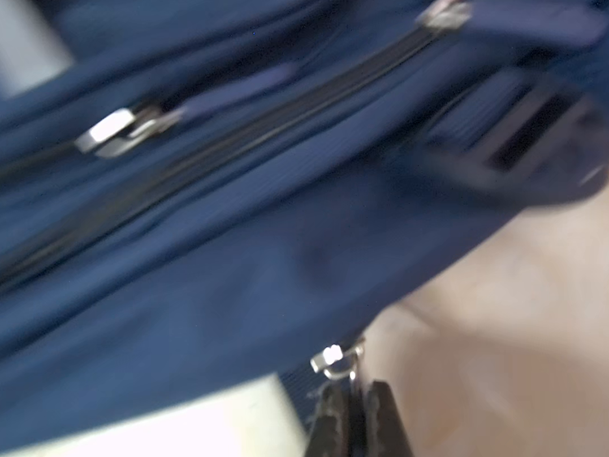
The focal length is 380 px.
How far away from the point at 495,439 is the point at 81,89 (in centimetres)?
14.4

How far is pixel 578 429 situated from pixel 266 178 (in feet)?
0.396

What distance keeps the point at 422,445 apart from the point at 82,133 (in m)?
0.124

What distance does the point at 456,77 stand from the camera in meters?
0.098

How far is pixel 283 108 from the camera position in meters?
0.093

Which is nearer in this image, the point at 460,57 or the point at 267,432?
the point at 460,57

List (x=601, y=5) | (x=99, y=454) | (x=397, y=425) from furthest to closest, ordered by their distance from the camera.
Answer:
(x=99, y=454) > (x=601, y=5) > (x=397, y=425)

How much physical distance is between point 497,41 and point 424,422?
0.110 m

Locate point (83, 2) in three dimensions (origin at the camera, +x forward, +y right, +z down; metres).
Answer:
(0.102, -0.056, -0.055)

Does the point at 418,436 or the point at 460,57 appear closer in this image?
the point at 460,57

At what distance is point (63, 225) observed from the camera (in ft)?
0.302

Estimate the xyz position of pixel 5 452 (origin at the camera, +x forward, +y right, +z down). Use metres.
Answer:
(0.133, -0.090, 0.063)

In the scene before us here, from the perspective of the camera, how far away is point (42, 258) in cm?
9.6

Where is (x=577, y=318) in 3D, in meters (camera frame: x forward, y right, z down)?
(0.121, 0.093, 0.028)

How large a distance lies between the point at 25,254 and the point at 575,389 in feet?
0.519

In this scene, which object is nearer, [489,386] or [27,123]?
[27,123]

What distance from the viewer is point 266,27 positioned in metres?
0.097

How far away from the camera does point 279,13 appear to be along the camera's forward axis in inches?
3.82

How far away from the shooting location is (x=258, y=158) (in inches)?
3.70

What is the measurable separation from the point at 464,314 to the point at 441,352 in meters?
0.015

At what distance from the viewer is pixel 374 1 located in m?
0.105

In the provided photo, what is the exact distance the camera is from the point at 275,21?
0.097 meters

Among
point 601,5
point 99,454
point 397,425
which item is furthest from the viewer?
point 99,454
